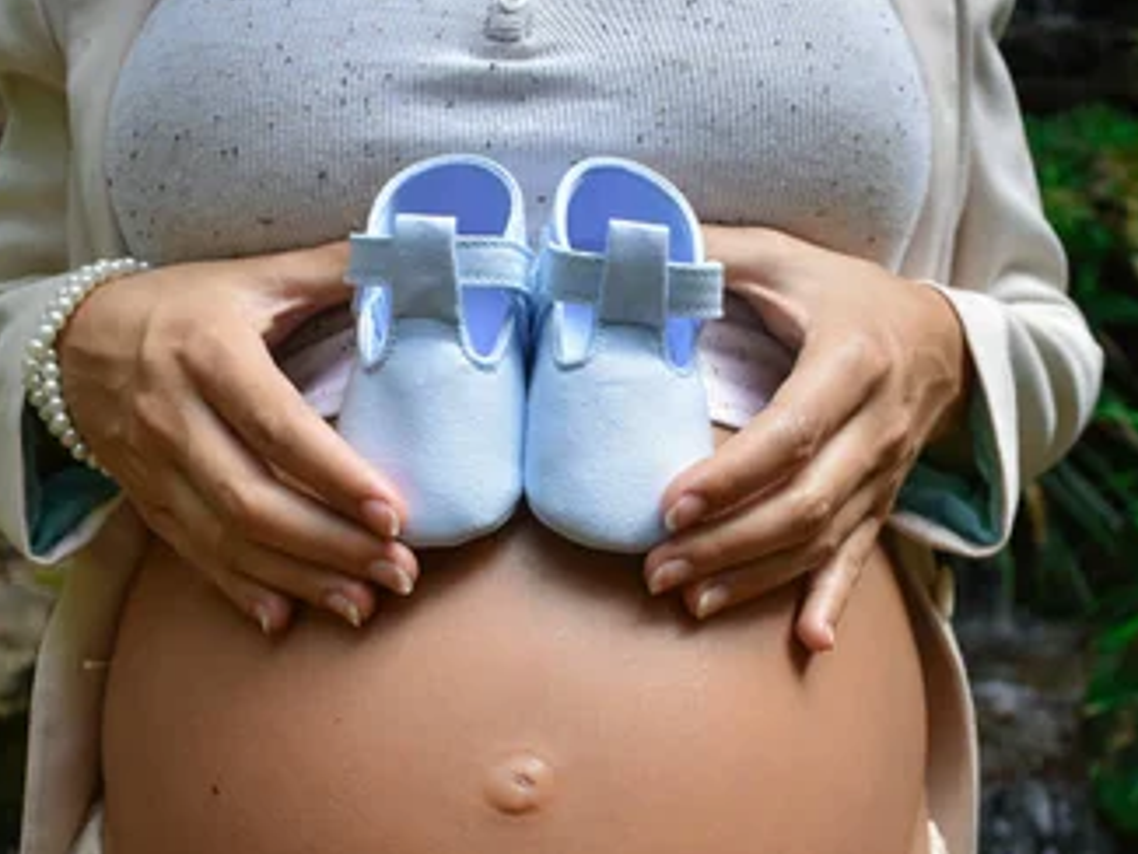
* **true length of the blue baby shoe at [442, 344]:** 11.2 centimetres.
* **the blue baby shoe at [442, 344] - width:** 4.8 centimetres.
